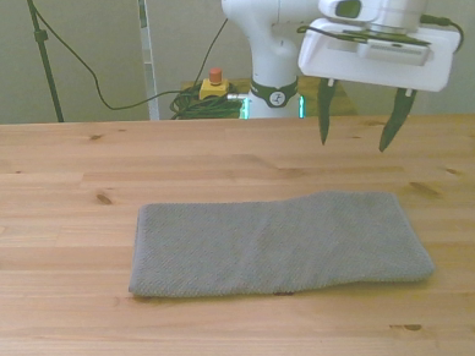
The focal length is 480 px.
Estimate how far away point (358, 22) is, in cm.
59.7
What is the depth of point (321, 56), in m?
0.631
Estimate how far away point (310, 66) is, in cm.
63.7
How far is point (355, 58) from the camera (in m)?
0.629
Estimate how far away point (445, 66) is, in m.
0.625
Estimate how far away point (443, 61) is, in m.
0.622
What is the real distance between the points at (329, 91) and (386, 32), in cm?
10.4
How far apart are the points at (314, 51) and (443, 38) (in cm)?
16.4
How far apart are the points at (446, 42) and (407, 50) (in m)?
0.048
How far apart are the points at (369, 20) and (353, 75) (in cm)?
7.8
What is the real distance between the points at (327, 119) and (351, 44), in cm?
10.8
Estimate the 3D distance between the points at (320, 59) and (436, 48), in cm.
14.8
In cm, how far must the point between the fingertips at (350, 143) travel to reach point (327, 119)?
5.8
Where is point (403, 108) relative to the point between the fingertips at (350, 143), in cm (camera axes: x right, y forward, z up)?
6.1, -3.9, 4.8
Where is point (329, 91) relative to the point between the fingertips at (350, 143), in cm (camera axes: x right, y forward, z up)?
-4.1, -4.1, 7.2
